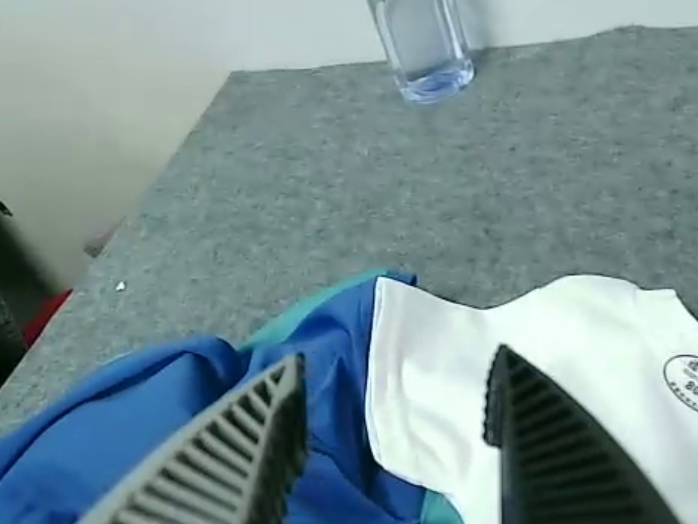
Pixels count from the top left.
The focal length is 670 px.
Q1. Roughly how far is the spot at (152,328) from the spot at (42,312) in the actual scene?
A1. 79.1 cm

Q2. Is the spot at (466,72) at less than 30 cm from the camera?
A2. No

Q3. Hey, which is nearer the camera, the spot at (581,265) or the spot at (42,312)?
A3. The spot at (581,265)

Q4. Quick one: the spot at (111,157) nearer the lens than the spot at (173,391)?
A4. No

Q5. For this image, determine the depth of the spot at (394,331).
A5. 33.2 cm

Q6. At what distance from the camera does the spot at (152,328) appear?
A6. 47.1 cm

